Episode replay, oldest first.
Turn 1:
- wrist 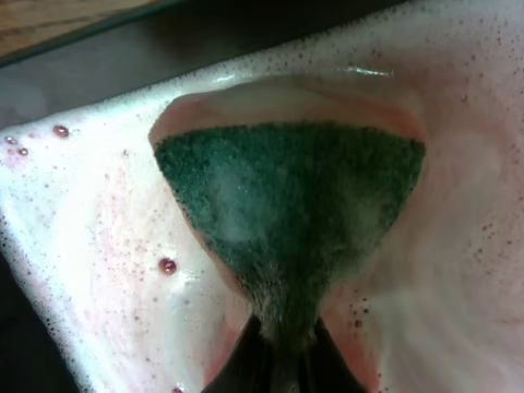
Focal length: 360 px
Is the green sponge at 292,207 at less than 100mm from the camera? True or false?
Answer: true
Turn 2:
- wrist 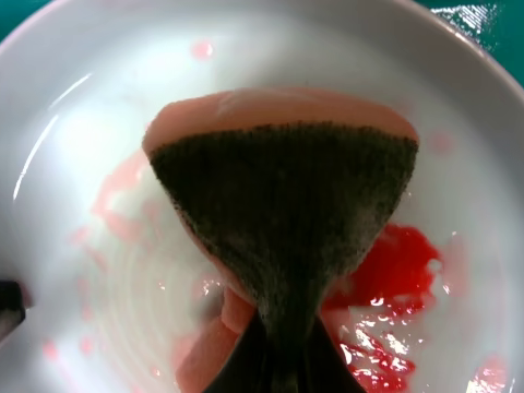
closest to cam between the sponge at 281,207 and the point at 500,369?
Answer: the sponge at 281,207
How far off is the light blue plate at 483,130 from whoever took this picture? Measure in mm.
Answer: 87mm
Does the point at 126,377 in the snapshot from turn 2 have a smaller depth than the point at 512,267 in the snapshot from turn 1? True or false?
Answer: false
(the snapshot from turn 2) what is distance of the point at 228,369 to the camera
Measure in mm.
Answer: 62mm
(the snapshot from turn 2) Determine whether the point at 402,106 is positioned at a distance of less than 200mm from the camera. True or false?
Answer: true
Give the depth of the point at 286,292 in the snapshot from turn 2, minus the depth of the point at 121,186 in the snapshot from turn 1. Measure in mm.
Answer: -26mm
